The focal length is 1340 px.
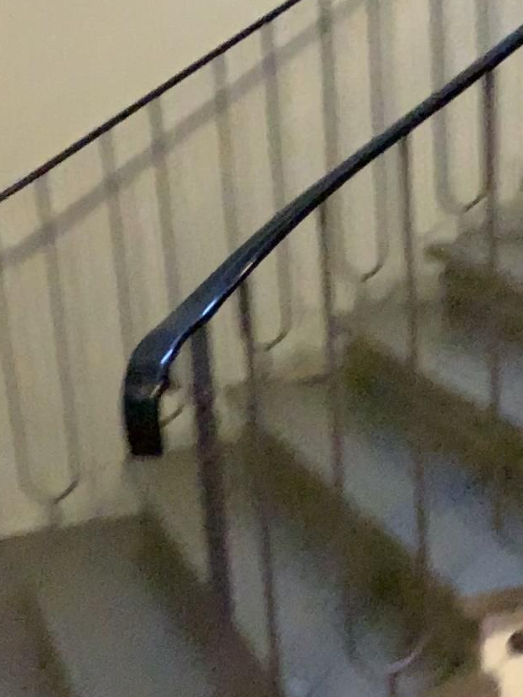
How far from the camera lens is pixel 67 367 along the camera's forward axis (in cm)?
387

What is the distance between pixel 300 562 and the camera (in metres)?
2.83

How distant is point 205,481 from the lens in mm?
2375

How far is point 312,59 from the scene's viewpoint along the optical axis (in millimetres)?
3855

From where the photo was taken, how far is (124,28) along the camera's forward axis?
3722mm

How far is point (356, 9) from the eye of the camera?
3.85 meters

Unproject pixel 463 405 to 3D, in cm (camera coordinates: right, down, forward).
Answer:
(45, 13, 298)

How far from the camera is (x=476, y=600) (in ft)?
7.44

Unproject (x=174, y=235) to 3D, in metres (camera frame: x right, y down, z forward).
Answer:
(-0.25, -0.32, 3.87)

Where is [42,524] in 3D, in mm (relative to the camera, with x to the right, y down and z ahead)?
(-637, 515, 3930)

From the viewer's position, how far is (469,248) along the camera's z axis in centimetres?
388

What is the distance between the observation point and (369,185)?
3955mm
